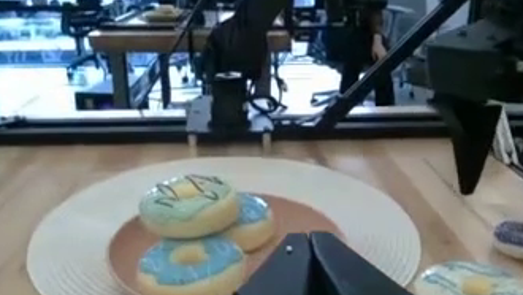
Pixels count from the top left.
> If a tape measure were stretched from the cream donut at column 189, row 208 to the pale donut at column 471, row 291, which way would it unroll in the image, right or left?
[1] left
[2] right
2
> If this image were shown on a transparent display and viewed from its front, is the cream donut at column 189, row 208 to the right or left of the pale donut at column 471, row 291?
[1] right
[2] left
2
